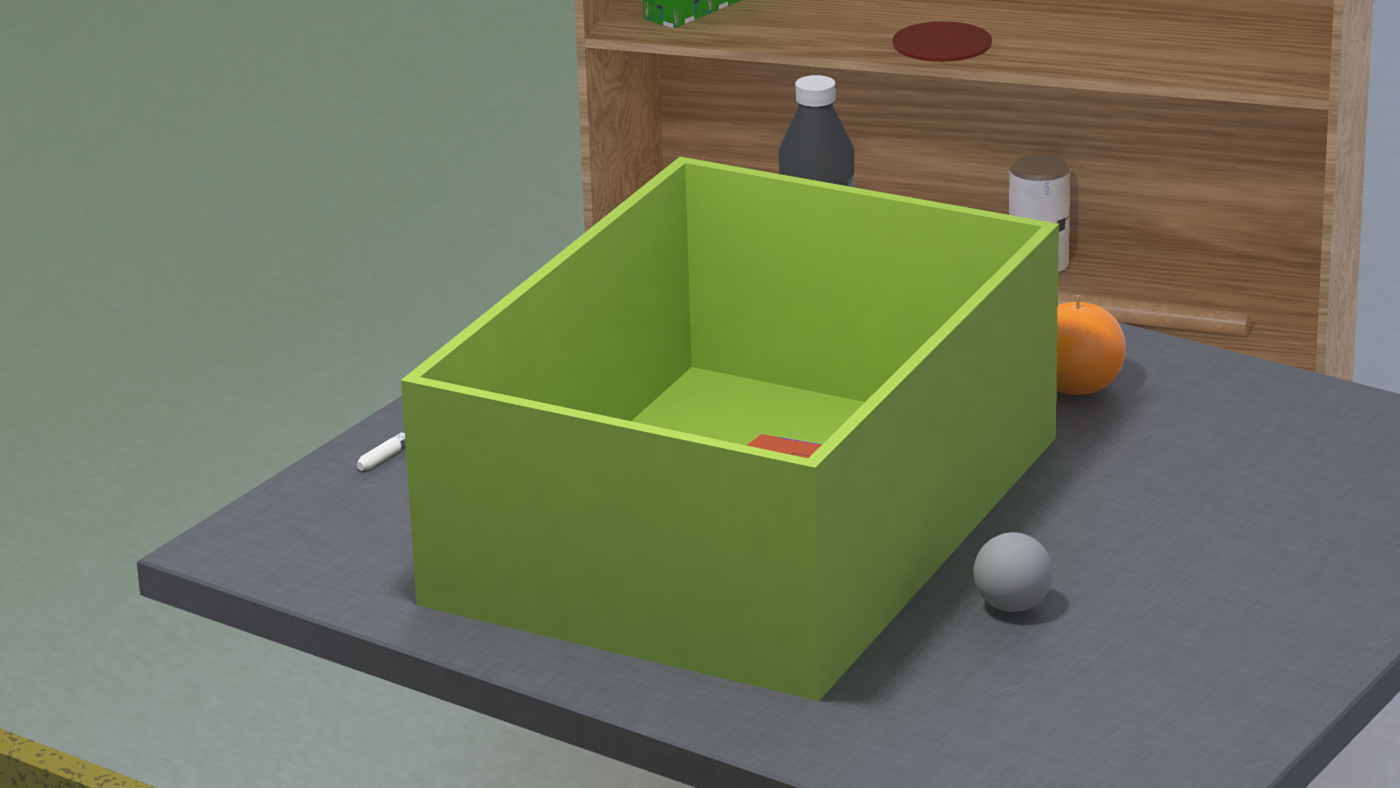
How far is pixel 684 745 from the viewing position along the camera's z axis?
8.100 ft

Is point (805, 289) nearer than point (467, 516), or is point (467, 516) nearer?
point (467, 516)

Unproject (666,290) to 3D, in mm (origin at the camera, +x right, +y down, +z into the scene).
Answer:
(-25, -76, 2876)

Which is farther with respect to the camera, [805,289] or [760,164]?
[760,164]

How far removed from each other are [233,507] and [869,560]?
49.4 cm

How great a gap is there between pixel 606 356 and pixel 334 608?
301 mm

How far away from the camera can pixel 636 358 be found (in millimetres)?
2851

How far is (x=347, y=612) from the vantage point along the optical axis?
2630 mm

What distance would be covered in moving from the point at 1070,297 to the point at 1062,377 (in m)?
1.331

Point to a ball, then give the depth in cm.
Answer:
(1013, 572), 257.4 cm

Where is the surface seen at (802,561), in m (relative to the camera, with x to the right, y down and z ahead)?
(0.065, 0.106, 2.470)

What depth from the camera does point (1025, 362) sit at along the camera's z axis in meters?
2.741

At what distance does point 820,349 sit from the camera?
113.33 inches

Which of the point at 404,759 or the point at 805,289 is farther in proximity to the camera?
the point at 404,759

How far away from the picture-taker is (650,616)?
2546mm

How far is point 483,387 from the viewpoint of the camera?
2.645m

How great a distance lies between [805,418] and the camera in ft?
9.380

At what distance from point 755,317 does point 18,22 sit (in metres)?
3.271
